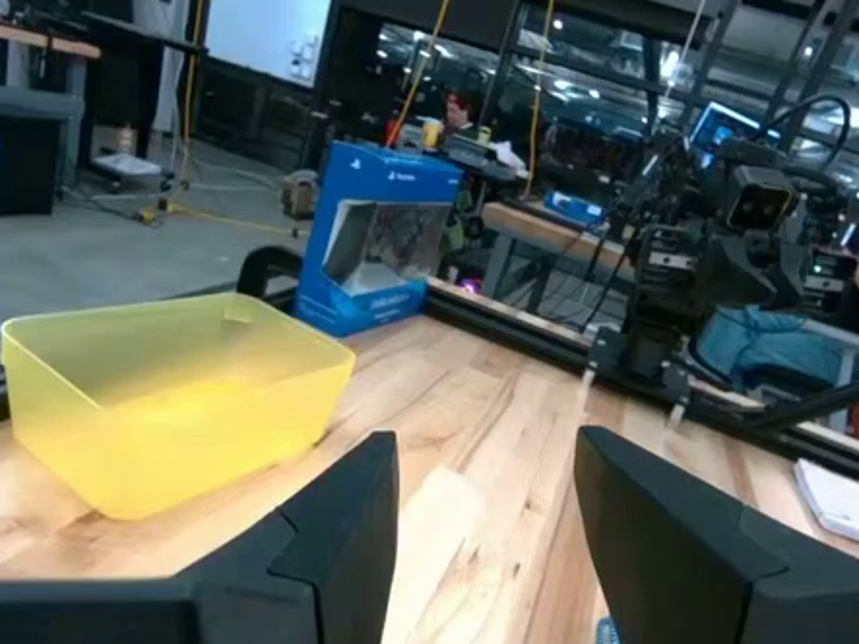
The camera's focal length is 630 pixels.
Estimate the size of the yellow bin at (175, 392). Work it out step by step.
Actual size ≈ 18.9 cm
Edge pixels: (12, 425), (343, 387)
Apparent size = √((343 − 12)² + (425 − 387)²) = 333 px
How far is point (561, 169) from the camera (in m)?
4.097
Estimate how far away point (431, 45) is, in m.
3.934
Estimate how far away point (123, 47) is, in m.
3.543
